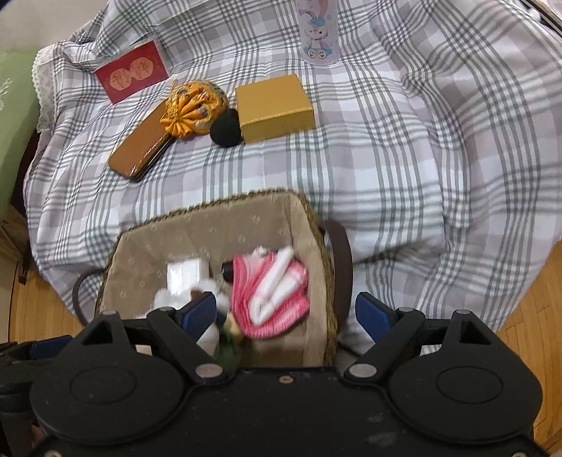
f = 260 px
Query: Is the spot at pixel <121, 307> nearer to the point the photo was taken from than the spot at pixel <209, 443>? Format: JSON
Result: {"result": false}
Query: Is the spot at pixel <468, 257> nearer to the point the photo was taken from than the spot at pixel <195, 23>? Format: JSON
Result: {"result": true}
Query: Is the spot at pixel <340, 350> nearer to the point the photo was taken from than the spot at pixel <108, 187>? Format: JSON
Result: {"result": true}
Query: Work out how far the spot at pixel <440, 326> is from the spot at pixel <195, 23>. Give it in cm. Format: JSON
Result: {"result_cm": 57.3}
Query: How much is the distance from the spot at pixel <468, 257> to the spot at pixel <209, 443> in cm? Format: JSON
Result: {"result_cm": 32.3}
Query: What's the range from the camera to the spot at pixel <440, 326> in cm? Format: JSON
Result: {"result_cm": 7.9}
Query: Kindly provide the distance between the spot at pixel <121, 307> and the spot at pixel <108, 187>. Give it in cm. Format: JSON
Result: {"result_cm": 17.1}
